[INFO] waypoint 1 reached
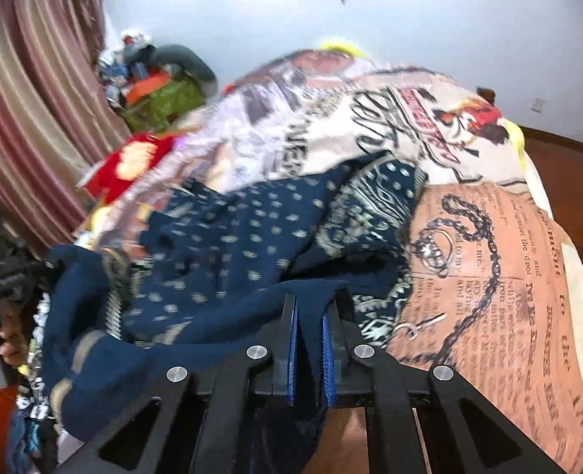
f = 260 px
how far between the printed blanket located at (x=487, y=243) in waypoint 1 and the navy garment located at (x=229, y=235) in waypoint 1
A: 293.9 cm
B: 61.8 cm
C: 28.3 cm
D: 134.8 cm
C
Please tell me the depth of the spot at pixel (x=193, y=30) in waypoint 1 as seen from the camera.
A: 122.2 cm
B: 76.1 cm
A
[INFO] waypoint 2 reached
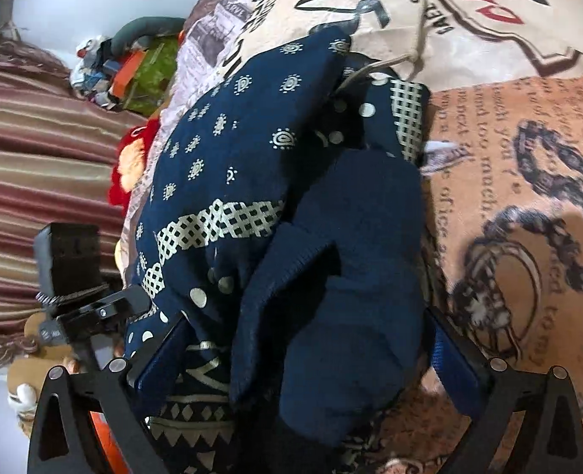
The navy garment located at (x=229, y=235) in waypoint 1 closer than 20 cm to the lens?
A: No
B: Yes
A
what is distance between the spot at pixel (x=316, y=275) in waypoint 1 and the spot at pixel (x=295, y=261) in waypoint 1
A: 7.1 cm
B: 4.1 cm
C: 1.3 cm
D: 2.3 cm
D
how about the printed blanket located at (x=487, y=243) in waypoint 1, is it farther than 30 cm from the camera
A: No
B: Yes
A
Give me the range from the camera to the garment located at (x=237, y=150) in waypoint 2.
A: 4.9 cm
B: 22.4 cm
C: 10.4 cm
C
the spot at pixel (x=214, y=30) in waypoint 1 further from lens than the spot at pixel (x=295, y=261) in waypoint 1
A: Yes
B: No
A
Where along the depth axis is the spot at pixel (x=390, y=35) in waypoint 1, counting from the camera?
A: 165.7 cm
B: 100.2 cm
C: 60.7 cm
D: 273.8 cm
B
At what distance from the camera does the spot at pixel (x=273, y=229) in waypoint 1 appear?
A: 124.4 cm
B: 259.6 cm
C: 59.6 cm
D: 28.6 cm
D
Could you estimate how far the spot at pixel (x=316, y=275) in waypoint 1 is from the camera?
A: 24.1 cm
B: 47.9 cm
A
